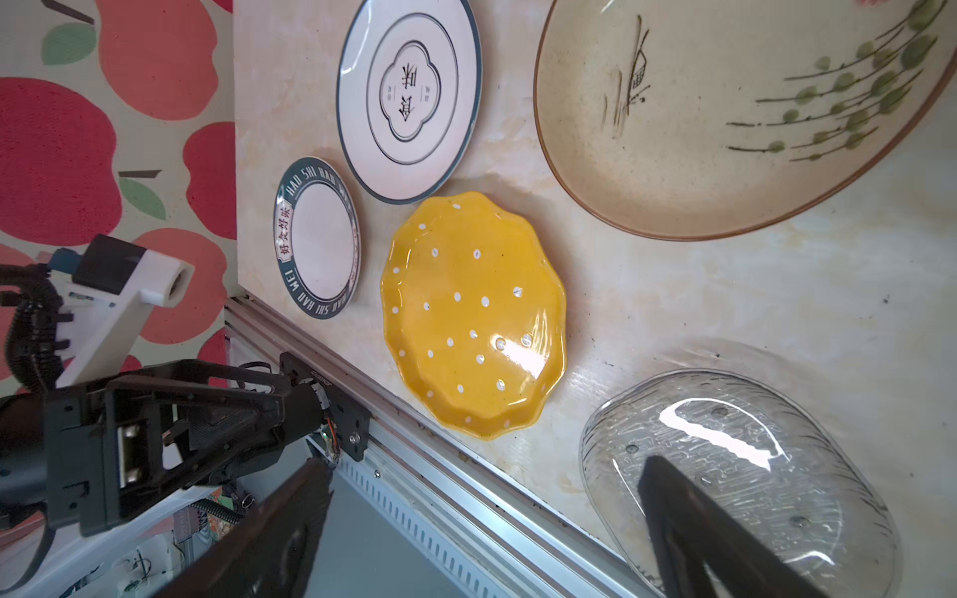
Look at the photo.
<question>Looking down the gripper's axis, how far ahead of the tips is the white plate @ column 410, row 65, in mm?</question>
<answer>294 millimetres</answer>
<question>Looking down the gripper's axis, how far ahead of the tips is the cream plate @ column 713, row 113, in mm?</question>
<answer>145 millimetres</answer>
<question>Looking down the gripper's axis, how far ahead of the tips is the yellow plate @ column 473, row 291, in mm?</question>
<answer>198 millimetres</answer>
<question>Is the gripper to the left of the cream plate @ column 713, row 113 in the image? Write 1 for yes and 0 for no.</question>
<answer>1</answer>
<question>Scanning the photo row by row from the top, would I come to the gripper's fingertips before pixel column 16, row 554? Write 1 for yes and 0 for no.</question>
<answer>1</answer>
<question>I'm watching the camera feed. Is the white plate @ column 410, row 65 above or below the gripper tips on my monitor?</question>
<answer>Above</answer>
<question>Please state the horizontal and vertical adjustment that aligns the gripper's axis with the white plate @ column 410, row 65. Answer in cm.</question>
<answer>Left 6.2 centimetres / up 11.8 centimetres</answer>
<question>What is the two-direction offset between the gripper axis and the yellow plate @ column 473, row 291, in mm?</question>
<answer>Left 5 millimetres / down 49 millimetres</answer>
